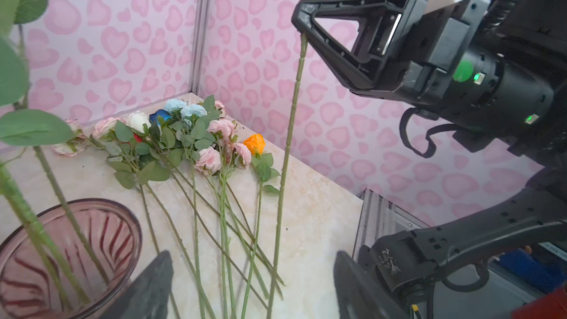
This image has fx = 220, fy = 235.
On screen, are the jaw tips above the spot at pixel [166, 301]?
yes
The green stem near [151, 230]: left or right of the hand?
left
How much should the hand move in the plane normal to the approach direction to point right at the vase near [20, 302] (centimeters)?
left: 16 cm, down: 8 cm
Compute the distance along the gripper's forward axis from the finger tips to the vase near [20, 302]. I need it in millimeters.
28 mm
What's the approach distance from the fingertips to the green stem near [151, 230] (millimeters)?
240 mm
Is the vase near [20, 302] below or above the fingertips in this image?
below
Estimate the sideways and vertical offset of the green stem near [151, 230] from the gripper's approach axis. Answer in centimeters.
left: 18 cm, down: 25 cm
